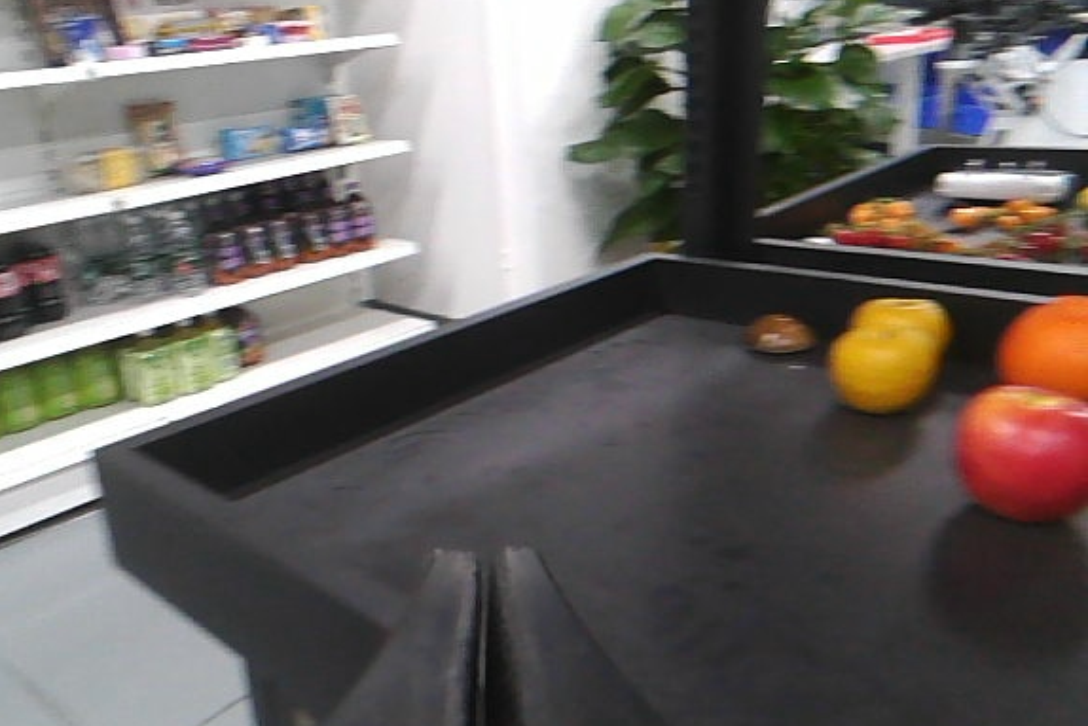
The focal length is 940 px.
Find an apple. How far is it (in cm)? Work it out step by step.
Location: (1022, 435)
Edges: (1021, 387), (1021, 520)
Size in pixels = 520 - 387 = 133 px
Actual size ≈ 8.9 cm
Depth = focal length × actual size / size in pixels = 940 × 8.9 / 133 = 62.9 cm
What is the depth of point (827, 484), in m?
0.721
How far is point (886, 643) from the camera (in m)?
0.539
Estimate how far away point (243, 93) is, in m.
2.766
